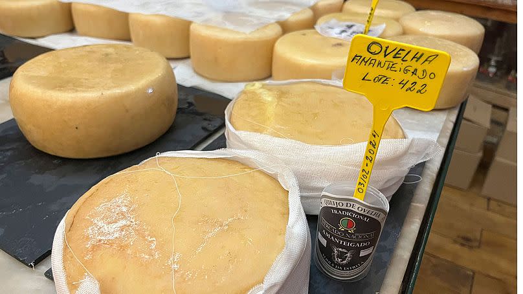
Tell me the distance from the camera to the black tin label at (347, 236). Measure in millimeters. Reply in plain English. About 420 mm.
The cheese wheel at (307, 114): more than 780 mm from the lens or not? no
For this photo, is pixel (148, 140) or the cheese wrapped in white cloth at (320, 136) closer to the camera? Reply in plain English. I'd say the cheese wrapped in white cloth at (320, 136).
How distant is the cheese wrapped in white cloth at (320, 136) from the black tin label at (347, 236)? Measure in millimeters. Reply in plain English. Straight line: 116 mm.
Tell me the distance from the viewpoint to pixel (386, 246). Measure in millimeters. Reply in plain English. Roughly 481 mm.
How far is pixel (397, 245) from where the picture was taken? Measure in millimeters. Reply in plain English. It's 490 mm away.
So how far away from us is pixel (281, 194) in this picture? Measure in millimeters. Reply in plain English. Its depth is about 452 mm.
